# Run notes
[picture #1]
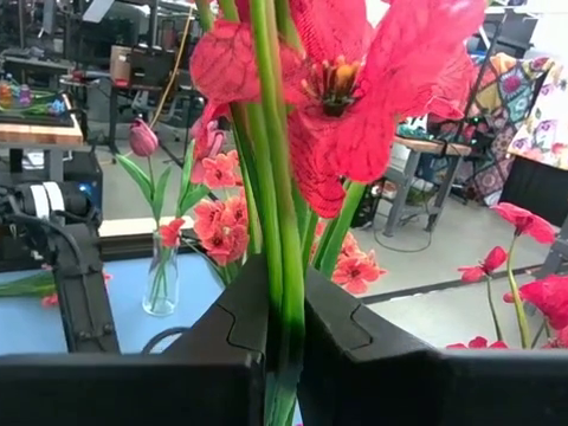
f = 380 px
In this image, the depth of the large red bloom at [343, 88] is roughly 0.09 m.
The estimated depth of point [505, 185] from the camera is 4.85 m.
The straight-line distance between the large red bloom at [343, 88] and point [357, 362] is 0.06 m.
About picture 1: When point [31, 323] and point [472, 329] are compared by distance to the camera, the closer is point [31, 323].
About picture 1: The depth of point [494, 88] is 4.77 m.
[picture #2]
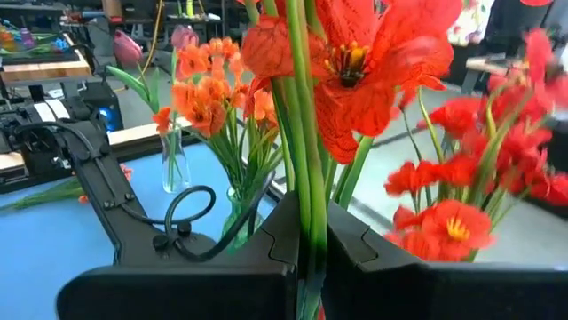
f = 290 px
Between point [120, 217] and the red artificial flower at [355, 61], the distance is 0.32 m.
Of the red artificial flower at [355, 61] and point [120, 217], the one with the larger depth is point [120, 217].
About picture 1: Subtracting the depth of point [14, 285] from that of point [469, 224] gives 3.67 m.
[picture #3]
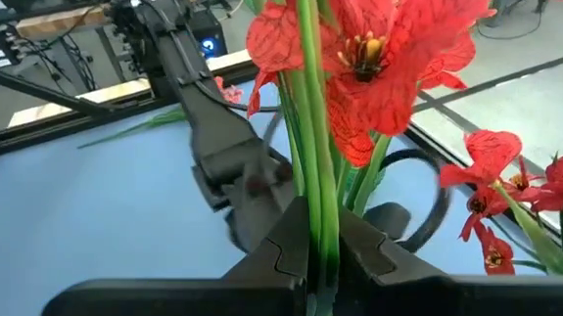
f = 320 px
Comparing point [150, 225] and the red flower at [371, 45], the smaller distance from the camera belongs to the red flower at [371, 45].
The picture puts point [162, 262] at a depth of 0.44 m.
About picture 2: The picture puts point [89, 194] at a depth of 0.31 m.
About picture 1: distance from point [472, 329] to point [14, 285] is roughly 2.45 m
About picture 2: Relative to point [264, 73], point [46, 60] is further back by 1.31 m.
